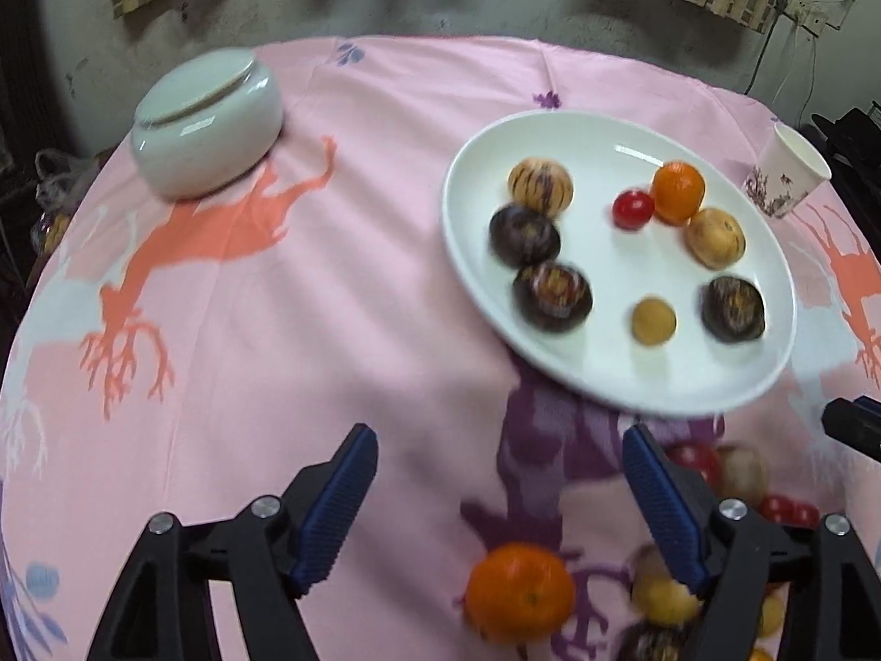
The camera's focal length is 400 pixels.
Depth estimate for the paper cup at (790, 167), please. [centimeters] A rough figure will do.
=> 26 cm from the camera.
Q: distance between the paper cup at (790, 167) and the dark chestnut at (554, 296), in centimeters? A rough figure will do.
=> Around 27 cm.
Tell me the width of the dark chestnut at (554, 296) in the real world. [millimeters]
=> Something like 39 mm.
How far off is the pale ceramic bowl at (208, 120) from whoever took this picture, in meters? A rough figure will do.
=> Maybe 0.20 m.
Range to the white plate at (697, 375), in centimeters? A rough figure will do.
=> 22 cm from the camera.
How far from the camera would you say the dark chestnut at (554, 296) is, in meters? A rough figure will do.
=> About 0.20 m from the camera.
